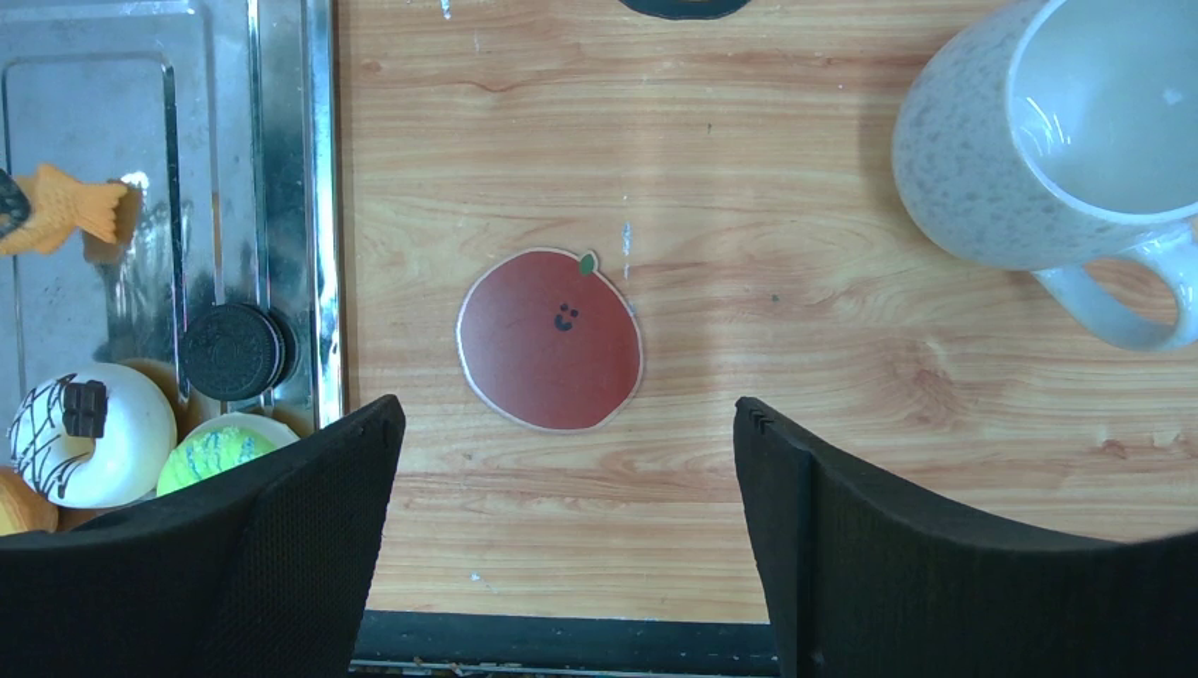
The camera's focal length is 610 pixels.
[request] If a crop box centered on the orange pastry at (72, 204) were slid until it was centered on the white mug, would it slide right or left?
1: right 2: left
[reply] 1: right
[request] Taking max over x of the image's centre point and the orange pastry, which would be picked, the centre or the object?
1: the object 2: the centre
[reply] 2: the centre
